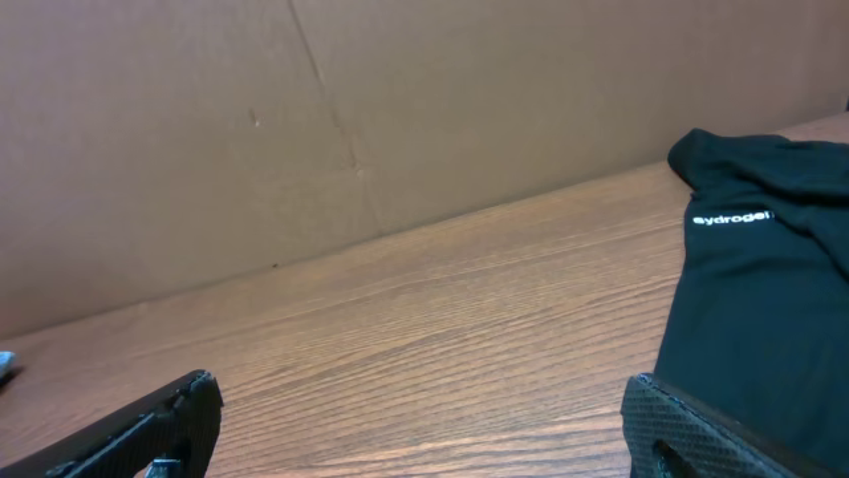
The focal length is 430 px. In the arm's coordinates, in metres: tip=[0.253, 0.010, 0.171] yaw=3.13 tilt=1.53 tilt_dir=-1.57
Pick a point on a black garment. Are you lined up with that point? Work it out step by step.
Black garment: pixel (756, 339)
Where the gripper would land if it went straight down: below the picture
Offset right in the picture ≈ 0.181 m
Offset up in the picture ≈ 0.160 m
Picture right, in the arm's axes = (cos(yaw), sin(yaw)) = (cos(3.13), sin(3.13)) = (-1.000, 0.012)
Picture up, in the arm's axes = (-sin(yaw), cos(yaw)) = (-0.012, -1.000)
Move = offset right * picture right + offset up * picture up = 0.181 * (-1.000, 0.012) + 0.160 * (-0.012, -1.000) = (-0.183, -0.158) m
New position = tip + move = (0.253, 0.010) + (-0.183, -0.158) = (0.070, -0.148) m
Length of the move = sqrt((-0.183)^2 + (-0.158)^2) = 0.242 m
Lined up (within 0.02 m)? 0.242 >= 0.02, so no
